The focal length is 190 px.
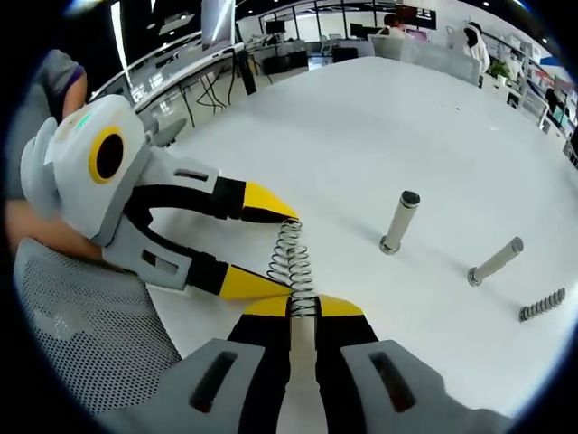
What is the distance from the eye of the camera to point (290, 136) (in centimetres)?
25.8

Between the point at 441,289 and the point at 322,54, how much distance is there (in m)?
5.614

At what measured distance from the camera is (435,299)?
10.1cm

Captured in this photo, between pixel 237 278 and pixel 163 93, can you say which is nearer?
pixel 237 278

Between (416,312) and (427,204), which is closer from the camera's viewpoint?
(416,312)

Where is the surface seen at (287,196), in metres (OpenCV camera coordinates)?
(-0.009, -0.016, 0.186)

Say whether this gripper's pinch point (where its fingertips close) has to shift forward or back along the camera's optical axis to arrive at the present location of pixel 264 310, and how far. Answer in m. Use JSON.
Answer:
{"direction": "back", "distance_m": 0.038}

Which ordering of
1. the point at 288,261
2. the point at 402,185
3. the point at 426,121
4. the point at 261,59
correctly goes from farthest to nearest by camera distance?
the point at 261,59 > the point at 426,121 > the point at 402,185 > the point at 288,261

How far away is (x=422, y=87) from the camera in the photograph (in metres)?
0.361

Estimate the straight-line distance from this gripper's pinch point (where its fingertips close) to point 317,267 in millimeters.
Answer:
27

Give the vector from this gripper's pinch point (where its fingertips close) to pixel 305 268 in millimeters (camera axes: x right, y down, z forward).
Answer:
(3, -20, 13)

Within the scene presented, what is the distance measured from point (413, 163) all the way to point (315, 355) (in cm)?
21.2

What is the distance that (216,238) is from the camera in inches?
6.75

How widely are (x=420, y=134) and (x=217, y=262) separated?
292 millimetres

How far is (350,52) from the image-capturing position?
119.90 inches

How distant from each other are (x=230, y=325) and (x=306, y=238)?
0.093 meters

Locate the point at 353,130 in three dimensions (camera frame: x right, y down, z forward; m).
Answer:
(0.080, -0.115, 0.242)

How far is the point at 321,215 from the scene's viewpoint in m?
0.165

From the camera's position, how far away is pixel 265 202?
5.54 inches

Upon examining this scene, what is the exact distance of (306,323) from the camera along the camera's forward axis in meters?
0.117

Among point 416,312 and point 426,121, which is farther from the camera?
point 426,121

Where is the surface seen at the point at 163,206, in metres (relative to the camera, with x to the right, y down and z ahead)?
(-0.108, -0.005, 0.127)

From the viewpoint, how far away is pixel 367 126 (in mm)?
245

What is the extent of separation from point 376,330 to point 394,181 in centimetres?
13.9

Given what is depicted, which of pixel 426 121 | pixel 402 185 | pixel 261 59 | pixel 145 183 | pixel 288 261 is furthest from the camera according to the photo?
pixel 261 59

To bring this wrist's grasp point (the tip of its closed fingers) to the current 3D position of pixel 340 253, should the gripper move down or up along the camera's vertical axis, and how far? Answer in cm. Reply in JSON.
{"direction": "up", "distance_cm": 3.1}

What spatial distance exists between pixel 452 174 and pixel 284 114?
28.3cm
